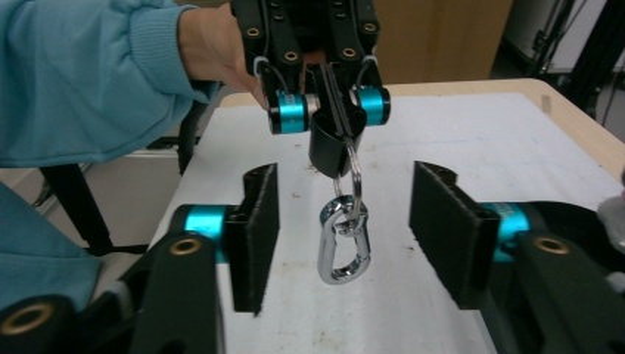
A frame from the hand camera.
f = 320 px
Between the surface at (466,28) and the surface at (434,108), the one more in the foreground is the surface at (434,108).
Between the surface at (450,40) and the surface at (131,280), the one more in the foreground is the surface at (131,280).
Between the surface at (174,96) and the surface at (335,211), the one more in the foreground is the surface at (335,211).
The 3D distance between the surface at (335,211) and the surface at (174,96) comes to 9.7in.
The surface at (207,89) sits 11.5in from the camera.
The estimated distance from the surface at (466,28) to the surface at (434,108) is 63.0in.
